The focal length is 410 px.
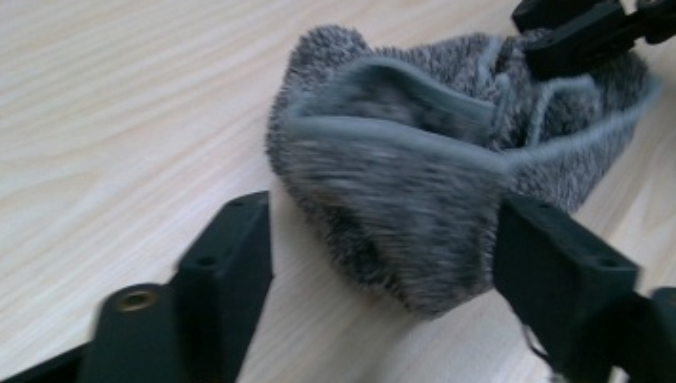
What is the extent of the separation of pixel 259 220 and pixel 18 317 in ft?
0.33

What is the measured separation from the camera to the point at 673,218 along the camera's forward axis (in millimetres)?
186

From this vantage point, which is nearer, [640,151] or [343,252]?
[343,252]

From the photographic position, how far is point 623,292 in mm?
66

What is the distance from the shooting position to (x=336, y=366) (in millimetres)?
132

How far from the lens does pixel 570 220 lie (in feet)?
0.27

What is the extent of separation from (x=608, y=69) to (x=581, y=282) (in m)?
0.16

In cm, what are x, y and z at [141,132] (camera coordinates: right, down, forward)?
(-8.3, -2.5, 17.7)

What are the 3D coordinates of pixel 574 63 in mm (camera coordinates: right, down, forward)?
(104, -56, 180)

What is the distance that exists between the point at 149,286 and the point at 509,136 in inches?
4.94

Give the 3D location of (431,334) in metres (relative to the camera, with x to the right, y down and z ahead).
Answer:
(0.033, 0.050, 0.142)

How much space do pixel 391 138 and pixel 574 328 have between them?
0.06 m

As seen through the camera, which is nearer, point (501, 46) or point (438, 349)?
point (438, 349)

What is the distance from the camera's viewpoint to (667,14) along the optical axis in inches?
6.01

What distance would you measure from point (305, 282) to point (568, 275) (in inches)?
3.72

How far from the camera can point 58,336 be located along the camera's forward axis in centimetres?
12.8

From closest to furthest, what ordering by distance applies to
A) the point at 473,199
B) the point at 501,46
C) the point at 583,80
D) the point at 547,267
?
the point at 547,267, the point at 473,199, the point at 583,80, the point at 501,46

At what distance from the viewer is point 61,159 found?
16.5 centimetres

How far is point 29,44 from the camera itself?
19.8 centimetres

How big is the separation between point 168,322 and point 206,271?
0.40 inches

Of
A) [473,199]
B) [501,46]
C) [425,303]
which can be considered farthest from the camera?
[501,46]

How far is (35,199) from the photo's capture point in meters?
0.15

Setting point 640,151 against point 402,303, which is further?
point 640,151
